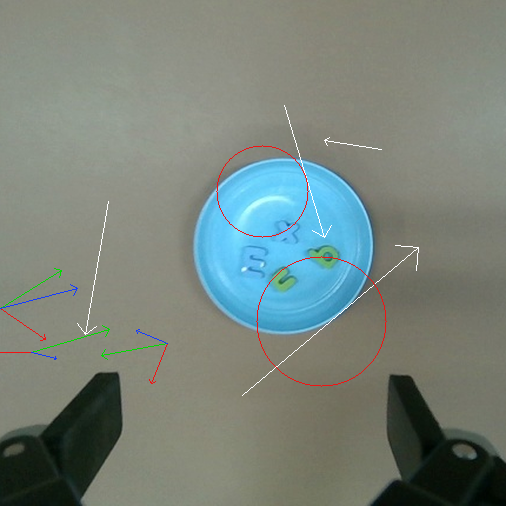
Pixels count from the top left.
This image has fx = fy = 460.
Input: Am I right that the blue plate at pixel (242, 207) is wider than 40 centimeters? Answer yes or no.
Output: No
